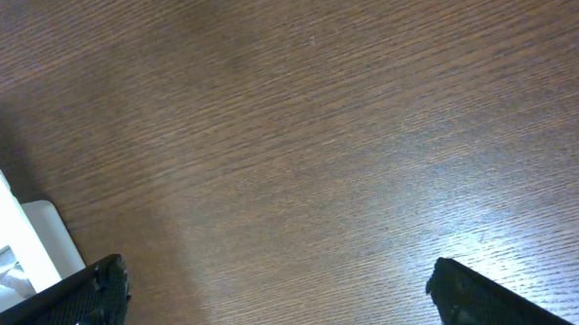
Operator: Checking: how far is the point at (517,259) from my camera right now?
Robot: About 212 millimetres
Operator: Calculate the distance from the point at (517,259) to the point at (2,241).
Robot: About 366 millimetres
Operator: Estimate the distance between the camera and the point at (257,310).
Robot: About 231 millimetres
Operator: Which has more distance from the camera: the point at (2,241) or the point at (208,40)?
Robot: The point at (2,241)
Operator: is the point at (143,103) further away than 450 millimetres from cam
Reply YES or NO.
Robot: NO
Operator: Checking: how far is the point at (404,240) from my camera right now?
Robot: About 213 millimetres
